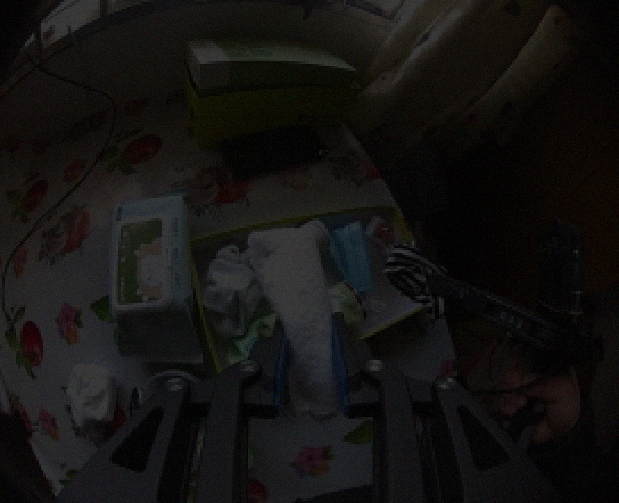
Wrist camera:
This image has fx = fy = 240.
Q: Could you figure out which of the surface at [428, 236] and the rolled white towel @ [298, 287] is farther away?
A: The surface at [428, 236]
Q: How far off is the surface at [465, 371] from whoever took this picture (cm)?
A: 67.7 cm
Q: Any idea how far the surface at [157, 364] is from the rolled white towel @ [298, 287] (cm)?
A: 21.9 cm
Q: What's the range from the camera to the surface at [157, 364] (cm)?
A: 20.8 cm
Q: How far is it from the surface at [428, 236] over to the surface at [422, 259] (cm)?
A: 70.1 cm
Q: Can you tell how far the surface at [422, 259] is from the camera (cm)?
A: 22.2 cm
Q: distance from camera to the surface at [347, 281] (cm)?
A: 28.1 cm
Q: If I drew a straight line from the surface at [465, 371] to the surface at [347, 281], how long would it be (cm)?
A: 78.2 cm
